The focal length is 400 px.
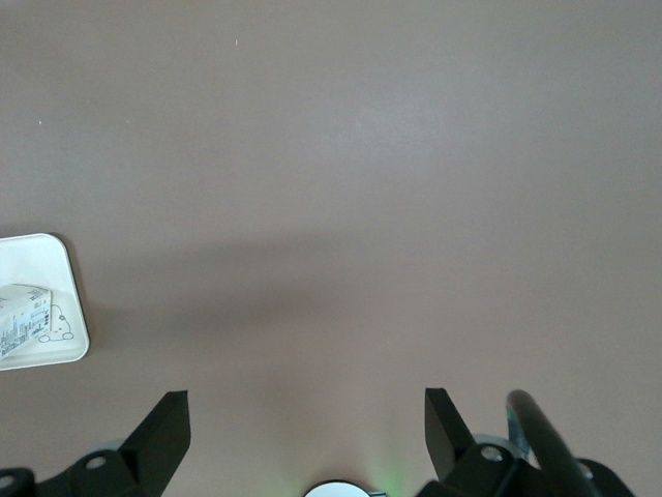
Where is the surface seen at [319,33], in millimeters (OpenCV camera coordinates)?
(-21, -316, 581)

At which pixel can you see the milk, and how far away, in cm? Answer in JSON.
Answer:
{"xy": [21, 321], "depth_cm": 59.3}

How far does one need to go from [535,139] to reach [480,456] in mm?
612

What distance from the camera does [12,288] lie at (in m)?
0.64

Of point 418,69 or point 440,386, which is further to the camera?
point 440,386

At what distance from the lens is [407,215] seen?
63.0 centimetres

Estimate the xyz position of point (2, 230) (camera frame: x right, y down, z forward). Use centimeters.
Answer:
(-53.3, -3.2, 63.8)

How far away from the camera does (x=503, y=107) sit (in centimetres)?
59.8

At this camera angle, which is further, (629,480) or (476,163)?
(629,480)

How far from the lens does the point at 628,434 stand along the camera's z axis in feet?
2.29

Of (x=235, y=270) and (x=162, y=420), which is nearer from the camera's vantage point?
(x=162, y=420)

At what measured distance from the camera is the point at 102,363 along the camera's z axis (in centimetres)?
68.0

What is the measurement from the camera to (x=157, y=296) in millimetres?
657

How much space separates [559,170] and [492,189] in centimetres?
10.5

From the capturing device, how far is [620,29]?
576 millimetres

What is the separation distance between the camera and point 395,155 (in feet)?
2.01

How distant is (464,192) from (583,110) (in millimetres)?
212

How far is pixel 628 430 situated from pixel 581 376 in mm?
138
